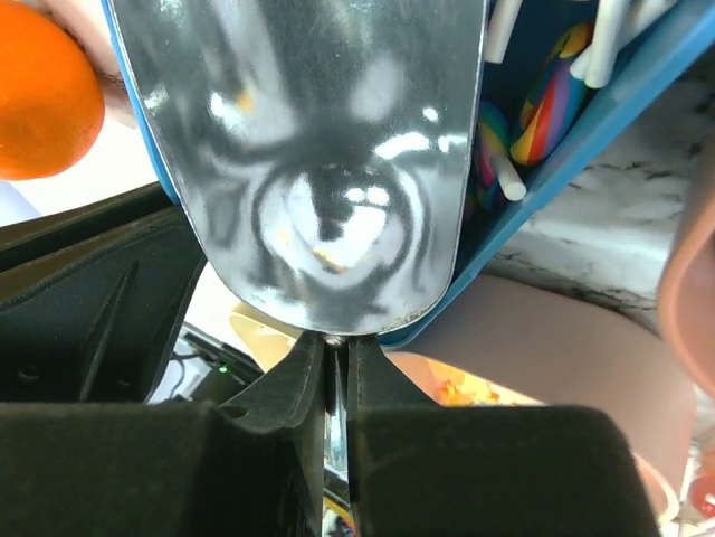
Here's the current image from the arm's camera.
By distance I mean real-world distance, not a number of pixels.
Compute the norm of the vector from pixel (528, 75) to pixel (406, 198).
4.0 cm
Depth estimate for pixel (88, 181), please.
34.8 cm
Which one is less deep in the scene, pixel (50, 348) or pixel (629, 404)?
pixel (629, 404)
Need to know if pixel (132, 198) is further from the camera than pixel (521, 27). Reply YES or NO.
YES
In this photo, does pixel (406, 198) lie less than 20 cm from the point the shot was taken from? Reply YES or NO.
YES
